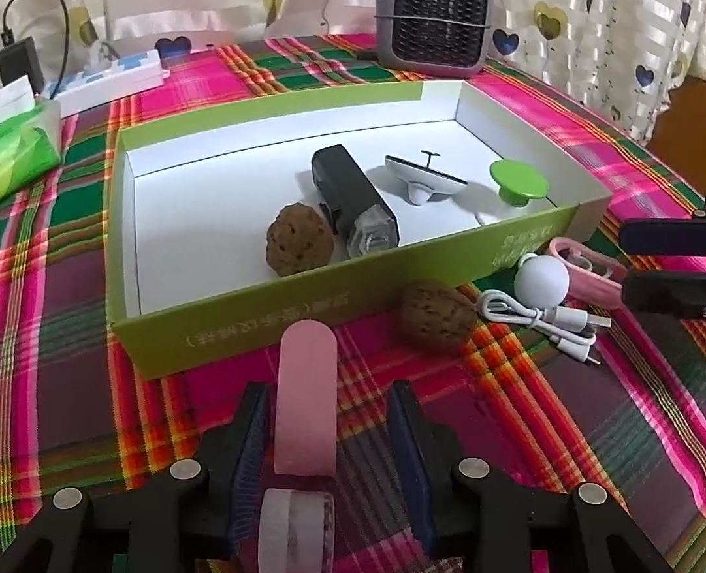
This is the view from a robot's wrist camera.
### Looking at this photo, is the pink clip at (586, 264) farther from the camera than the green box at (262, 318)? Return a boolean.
True

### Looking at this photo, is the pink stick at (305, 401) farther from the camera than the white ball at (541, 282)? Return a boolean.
False

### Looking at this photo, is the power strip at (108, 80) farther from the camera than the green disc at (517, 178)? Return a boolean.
True

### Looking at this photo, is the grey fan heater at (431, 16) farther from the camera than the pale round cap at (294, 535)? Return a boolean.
True

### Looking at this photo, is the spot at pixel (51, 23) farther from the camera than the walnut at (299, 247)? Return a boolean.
True

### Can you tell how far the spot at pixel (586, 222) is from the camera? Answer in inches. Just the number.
7.5

